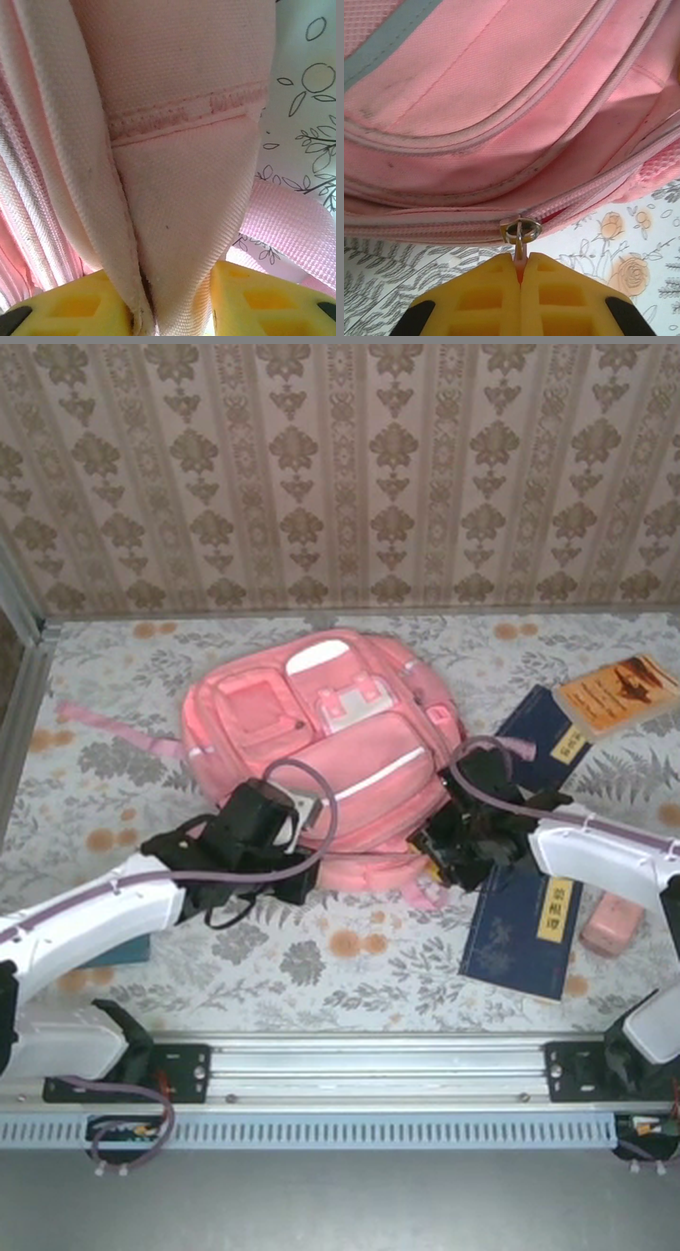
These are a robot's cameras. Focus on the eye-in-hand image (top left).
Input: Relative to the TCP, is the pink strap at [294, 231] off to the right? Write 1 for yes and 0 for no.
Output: 1
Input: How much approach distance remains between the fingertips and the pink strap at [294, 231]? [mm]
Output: 14 millimeters
